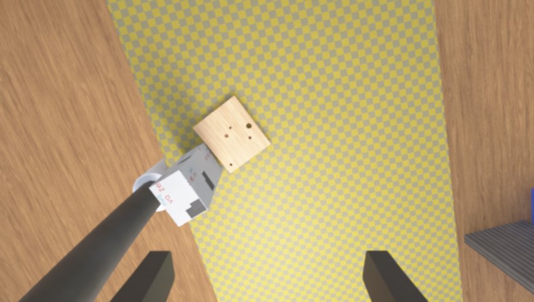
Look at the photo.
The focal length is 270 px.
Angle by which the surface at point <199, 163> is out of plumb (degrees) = 0
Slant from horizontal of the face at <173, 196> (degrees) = 0
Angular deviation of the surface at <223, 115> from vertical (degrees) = 90
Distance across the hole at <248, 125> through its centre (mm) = 12
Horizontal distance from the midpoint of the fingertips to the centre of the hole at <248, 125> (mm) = 29
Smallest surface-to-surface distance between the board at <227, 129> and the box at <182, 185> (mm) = 5
